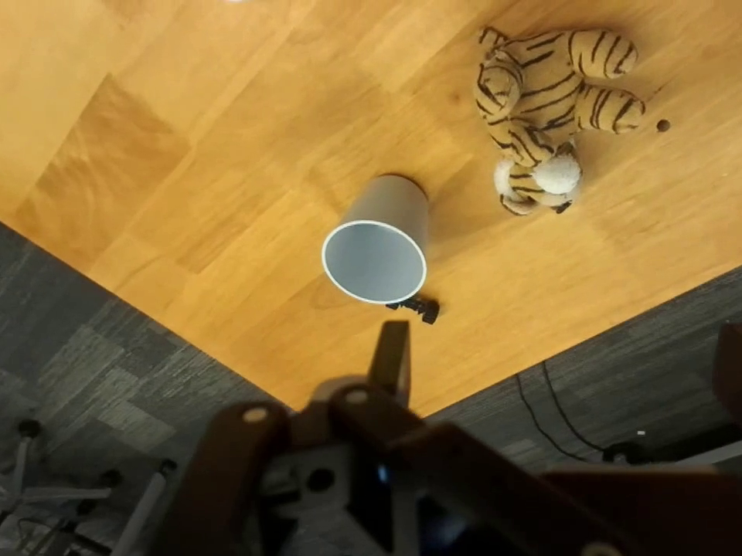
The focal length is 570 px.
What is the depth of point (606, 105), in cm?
35.3
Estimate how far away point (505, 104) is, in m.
0.32
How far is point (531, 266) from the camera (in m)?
0.51
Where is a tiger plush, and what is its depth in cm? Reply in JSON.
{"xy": [539, 103], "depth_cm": 35.4}
